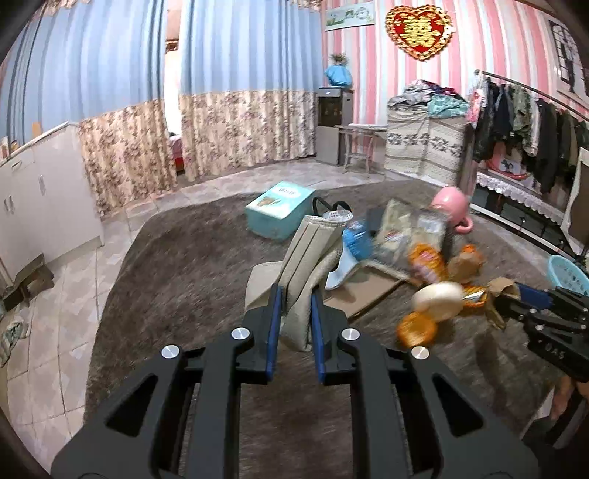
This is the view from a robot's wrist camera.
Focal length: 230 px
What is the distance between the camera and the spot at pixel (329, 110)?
253 centimeters
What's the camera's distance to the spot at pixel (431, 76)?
164 centimeters
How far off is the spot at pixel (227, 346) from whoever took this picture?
7 centimeters
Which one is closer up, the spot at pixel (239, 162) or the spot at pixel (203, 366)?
the spot at pixel (203, 366)
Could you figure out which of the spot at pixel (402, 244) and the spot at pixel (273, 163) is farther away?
the spot at pixel (273, 163)
